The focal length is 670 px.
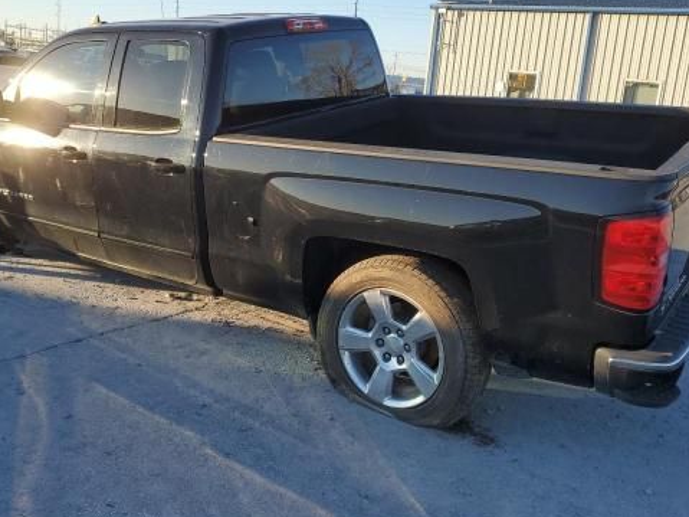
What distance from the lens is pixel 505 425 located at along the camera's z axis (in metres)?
3.32

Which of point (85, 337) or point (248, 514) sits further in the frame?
point (85, 337)

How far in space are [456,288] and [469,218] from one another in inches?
14.7

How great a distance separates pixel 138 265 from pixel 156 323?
1.26ft

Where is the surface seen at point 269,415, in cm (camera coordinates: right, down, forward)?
(-36, 76, 328)

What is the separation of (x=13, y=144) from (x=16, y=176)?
22cm

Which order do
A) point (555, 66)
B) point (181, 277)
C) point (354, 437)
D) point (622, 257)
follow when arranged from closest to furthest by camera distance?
point (622, 257) < point (354, 437) < point (181, 277) < point (555, 66)

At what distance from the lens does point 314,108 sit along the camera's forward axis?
4218 millimetres

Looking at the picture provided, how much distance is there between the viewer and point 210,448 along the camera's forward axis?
9.80 ft

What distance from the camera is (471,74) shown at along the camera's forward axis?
1941cm

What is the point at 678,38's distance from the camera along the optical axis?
16.4 m

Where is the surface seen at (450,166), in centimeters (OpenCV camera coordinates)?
(44, -38, 277)

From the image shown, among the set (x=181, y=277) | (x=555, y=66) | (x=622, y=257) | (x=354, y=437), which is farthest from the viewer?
(x=555, y=66)

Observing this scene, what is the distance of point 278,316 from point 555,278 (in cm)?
226

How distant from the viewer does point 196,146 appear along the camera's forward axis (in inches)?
140

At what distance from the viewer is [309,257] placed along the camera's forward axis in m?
3.40

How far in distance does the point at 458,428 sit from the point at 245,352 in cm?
134

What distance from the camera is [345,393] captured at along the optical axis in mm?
3453

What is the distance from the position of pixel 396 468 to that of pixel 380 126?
2.55 metres

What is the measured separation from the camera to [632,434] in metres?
3.32

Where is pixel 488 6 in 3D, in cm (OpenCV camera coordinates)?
(401, -701, 1859)

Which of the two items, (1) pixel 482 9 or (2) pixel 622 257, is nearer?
(2) pixel 622 257

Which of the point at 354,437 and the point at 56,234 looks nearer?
the point at 354,437
